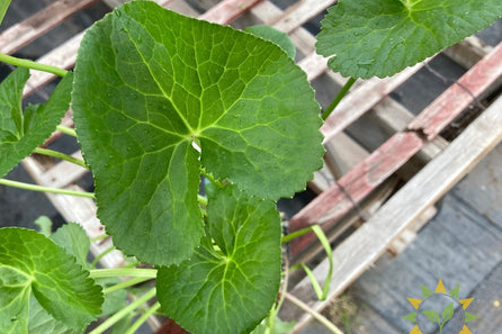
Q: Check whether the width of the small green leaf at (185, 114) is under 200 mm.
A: Yes
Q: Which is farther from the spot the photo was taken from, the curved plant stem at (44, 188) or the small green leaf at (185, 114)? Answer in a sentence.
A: My answer is the curved plant stem.
